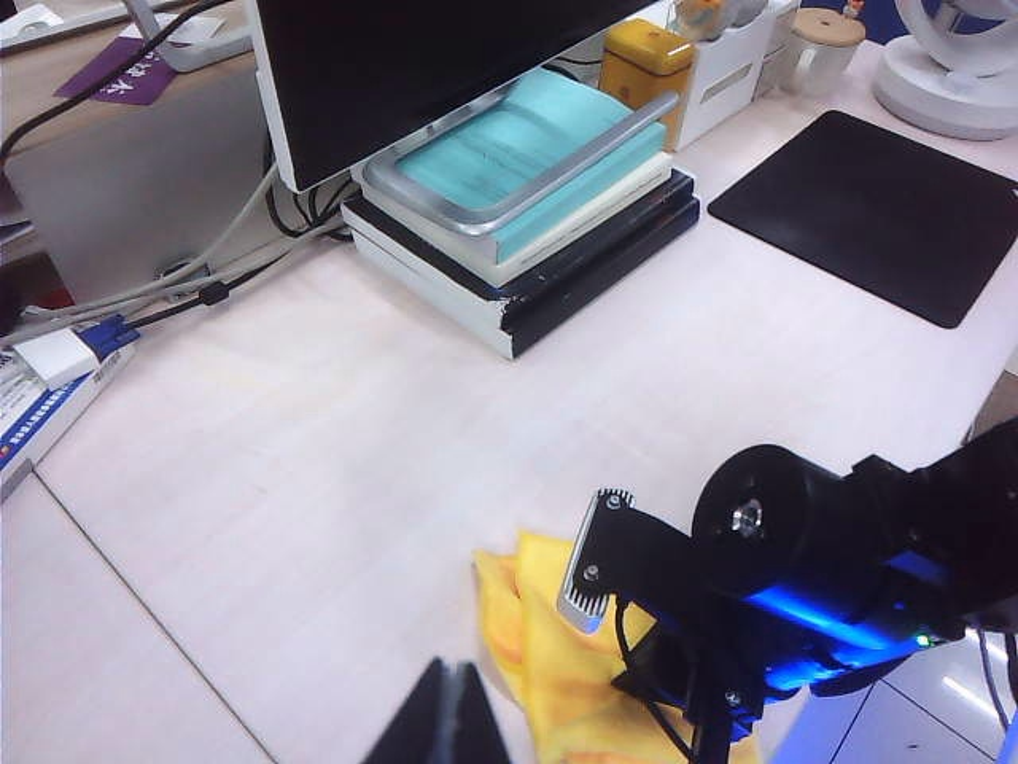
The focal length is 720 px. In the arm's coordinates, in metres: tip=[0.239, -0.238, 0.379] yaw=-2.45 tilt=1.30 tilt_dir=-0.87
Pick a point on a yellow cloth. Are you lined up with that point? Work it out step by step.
Yellow cloth: at (560, 669)
Going straight down, the gripper lands: below the image
Error right in the image ≈ 0.028 m
Error up in the image ≈ 0.148 m
Image right, in the arm's axes = (cos(yaw), sin(yaw)) = (cos(-2.45), sin(-2.45)) = (-0.770, -0.638)
Image up, in the arm's axes = (-sin(yaw), cos(yaw)) = (0.638, -0.770)
Move = error right × image right + error up × image up = 0.028 × (-0.770, -0.638) + 0.148 × (0.638, -0.770) = (0.073, -0.132) m
Goal = tip + move = (0.239, -0.238) + (0.073, -0.132) = (0.312, -0.370) m
Distance to move = √(0.073² + (-0.132)²) = 0.151 m
Lined up (within 0.02 m)? 0.151 ≥ 0.02, so no
